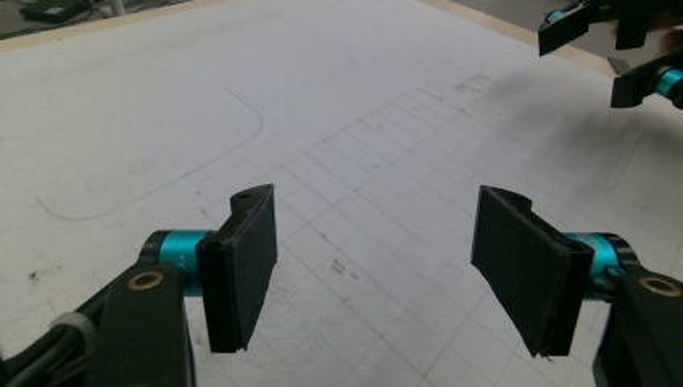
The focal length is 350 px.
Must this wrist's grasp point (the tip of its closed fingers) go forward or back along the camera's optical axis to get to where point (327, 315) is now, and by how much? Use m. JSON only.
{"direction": "forward", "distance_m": 0.053}

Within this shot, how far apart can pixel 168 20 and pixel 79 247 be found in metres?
0.28

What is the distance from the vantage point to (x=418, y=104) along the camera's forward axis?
0.982 feet

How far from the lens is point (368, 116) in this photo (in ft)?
0.92

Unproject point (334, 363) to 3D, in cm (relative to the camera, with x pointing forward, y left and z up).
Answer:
(15.2, 0.3, -7.4)

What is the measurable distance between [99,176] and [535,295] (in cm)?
23.5

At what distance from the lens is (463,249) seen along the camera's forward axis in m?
0.20

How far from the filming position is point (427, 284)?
0.18 metres

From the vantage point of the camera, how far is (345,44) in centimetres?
36.3

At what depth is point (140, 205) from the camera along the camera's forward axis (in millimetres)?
199

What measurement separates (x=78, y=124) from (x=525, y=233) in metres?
0.28

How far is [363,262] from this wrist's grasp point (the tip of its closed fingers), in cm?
8.1

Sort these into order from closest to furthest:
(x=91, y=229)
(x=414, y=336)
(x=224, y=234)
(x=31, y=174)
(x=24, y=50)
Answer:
(x=224, y=234)
(x=414, y=336)
(x=91, y=229)
(x=31, y=174)
(x=24, y=50)

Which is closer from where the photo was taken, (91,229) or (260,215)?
(260,215)

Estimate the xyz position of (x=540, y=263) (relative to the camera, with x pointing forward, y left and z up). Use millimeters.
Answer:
(73, -42, -15)

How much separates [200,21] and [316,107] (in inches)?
7.49

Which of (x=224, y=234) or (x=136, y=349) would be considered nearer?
(x=136, y=349)

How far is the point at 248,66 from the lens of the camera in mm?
314

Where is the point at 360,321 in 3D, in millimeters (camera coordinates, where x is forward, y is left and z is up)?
(166, -9, -61)

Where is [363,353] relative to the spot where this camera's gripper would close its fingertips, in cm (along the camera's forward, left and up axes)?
(4.3, 0.0, -6.5)

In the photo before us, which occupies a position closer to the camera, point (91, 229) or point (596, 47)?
point (91, 229)

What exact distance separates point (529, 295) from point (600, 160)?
0.846 ft

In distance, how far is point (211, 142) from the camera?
9.50 inches

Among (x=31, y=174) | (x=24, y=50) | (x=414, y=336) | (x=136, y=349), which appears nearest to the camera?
(x=136, y=349)

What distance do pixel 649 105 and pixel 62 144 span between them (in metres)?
0.50

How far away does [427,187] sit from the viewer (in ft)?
0.76

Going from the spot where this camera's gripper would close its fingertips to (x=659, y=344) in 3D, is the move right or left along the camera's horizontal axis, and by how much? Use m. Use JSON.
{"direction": "right", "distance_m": 0.038}
